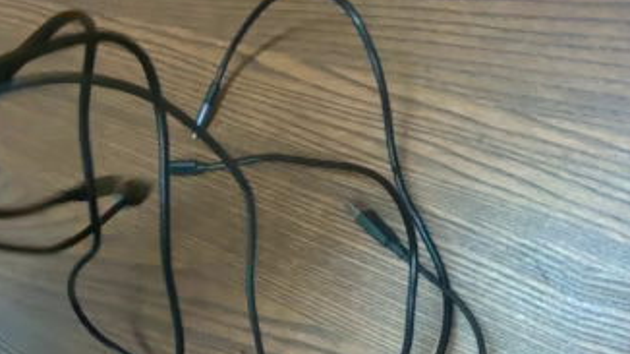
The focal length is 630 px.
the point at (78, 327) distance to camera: 47.1cm
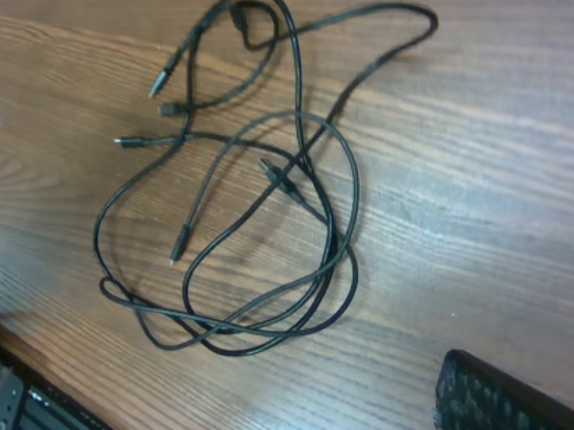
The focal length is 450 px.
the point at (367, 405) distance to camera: 34.8cm
